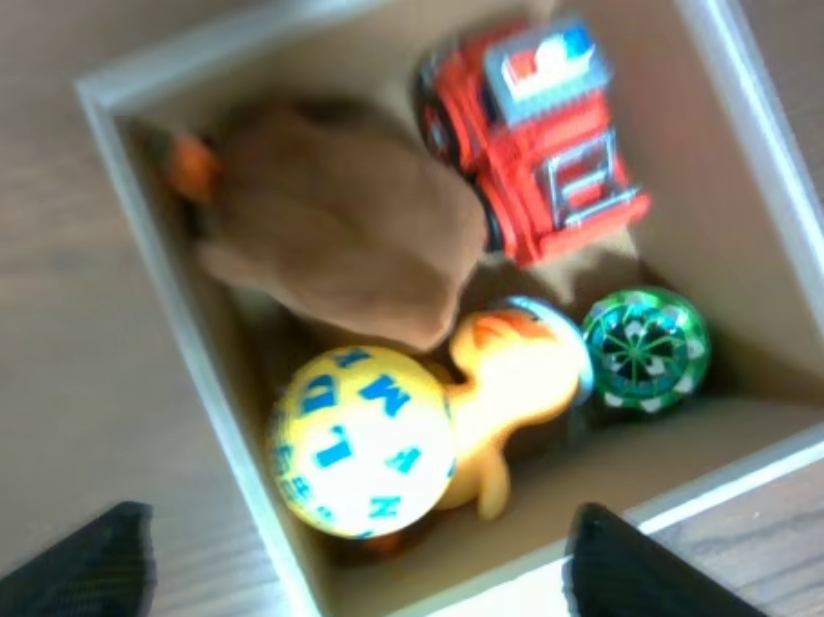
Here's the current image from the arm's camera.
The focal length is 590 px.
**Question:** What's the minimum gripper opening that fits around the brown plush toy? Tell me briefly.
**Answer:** Just about 11.5 centimeters.

